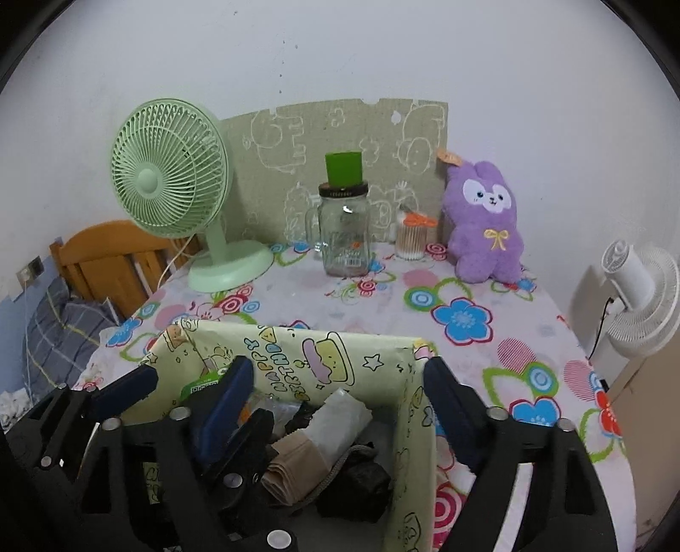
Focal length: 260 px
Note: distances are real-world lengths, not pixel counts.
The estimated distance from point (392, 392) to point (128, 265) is 82.6 centimeters.
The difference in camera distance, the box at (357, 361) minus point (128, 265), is -44.8 centimeters.
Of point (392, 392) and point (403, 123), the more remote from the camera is point (403, 123).
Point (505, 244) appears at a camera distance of 33.8 centimeters.
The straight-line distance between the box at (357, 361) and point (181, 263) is 57.0 centimeters.
